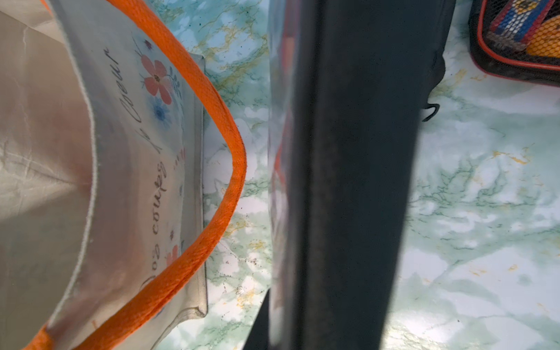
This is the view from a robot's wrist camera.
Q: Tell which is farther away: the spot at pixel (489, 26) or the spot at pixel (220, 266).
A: spot at pixel (220, 266)
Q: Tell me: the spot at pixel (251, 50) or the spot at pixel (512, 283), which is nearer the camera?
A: spot at pixel (512, 283)
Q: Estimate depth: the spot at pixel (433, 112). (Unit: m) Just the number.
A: 0.227
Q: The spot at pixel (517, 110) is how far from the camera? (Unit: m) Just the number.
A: 0.204
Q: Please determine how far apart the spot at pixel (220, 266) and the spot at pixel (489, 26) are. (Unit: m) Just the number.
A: 0.370
